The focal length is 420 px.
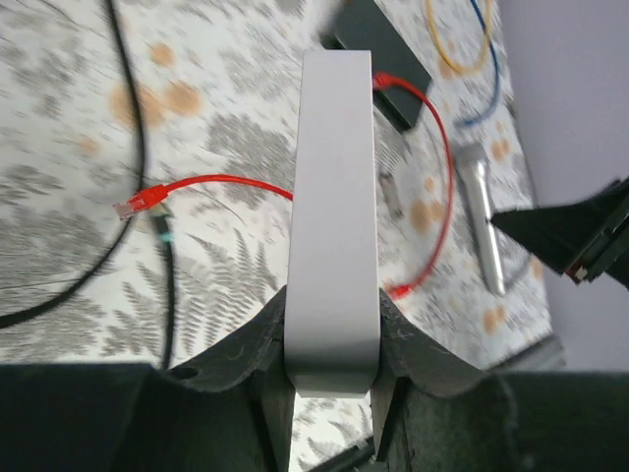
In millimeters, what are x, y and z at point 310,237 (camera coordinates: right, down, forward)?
(-1, 0, 111)

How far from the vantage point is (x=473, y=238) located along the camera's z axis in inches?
25.35

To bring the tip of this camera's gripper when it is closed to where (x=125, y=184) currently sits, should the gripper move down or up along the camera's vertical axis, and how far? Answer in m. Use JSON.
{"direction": "up", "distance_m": 0.059}

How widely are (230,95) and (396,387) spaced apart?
1.232ft

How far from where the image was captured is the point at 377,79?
1.594ft

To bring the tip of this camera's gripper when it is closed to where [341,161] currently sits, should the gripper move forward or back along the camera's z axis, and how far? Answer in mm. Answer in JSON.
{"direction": "back", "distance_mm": 28}

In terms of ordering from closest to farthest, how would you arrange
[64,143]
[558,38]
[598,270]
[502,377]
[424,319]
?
[502,377]
[64,143]
[598,270]
[424,319]
[558,38]

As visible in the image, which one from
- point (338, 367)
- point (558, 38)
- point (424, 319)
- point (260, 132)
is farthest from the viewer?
point (558, 38)

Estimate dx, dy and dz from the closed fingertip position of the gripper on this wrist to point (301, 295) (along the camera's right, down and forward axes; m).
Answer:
(-0.009, -0.006, -0.045)

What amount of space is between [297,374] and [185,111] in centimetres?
31.8

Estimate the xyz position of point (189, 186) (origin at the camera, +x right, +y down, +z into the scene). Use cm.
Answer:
(-10.5, -4.2, 36.1)

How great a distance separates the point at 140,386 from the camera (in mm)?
36

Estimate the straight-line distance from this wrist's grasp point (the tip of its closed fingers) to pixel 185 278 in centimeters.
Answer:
22.8

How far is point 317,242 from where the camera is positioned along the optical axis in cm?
11.0

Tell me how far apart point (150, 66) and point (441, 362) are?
356mm

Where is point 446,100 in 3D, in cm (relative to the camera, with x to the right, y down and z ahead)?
(20.7, -21.1, 65.0)

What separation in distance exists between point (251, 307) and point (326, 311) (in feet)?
0.95

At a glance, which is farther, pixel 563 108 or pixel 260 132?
pixel 563 108

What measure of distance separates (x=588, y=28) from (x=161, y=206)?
0.81 m

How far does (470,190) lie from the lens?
0.62 metres

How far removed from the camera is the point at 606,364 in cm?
75.1

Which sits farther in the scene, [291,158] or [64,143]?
[291,158]

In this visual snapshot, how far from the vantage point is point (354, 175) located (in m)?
0.12

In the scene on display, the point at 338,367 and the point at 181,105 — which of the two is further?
the point at 181,105

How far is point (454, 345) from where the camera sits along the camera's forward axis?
575 mm

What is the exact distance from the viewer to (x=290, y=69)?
45.2cm

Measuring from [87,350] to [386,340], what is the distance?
27.2 cm
